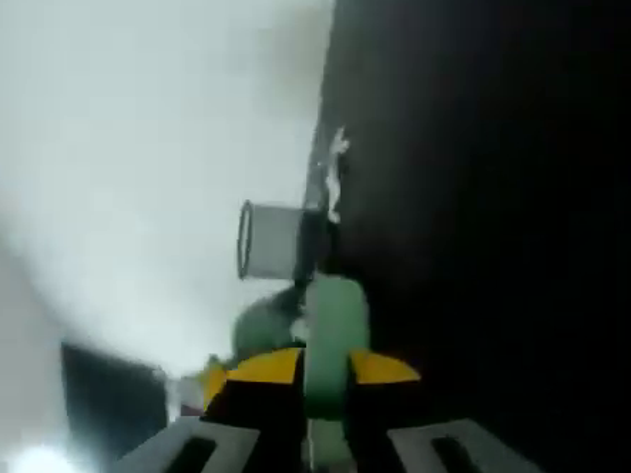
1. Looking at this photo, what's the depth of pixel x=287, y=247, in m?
0.325 m
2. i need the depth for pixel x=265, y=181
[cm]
77.5 cm
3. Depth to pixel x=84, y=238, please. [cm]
90.1 cm
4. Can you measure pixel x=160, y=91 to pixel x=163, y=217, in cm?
40.7 cm
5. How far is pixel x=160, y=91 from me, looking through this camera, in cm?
56.4 cm
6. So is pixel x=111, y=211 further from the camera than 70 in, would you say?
Nope
